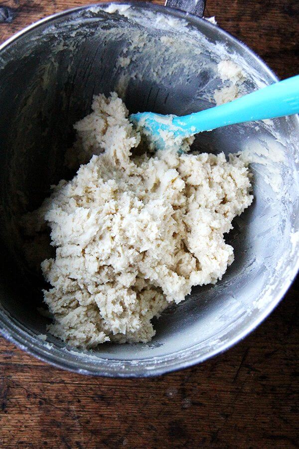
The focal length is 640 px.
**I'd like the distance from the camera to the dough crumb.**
about 422 millimeters

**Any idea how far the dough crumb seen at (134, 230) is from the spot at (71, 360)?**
about 92 millimeters

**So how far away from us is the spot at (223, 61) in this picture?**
about 428 millimeters

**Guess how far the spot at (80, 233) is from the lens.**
about 425 millimeters

